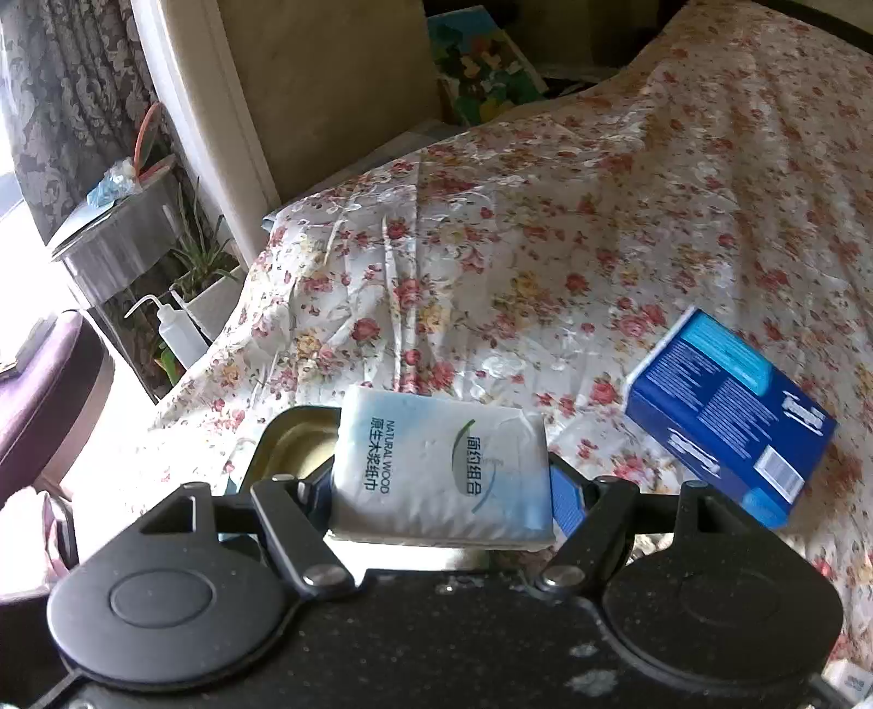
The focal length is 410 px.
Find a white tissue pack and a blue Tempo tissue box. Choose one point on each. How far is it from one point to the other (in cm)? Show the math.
White tissue pack: at (425, 471), depth ≈ 11.5 cm
Blue Tempo tissue box: at (704, 395), depth ≈ 23.9 cm
Gap in the image plane ≈ 18.2 cm
Depth gap = 23.9 - 11.5 = 12.4 cm
Total distance = √(gap in the image plane² + depth gap²) = √(18.2² + 12.4²) = 22.0 cm
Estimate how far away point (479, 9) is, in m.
0.610
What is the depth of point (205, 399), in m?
0.392
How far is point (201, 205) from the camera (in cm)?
64.1
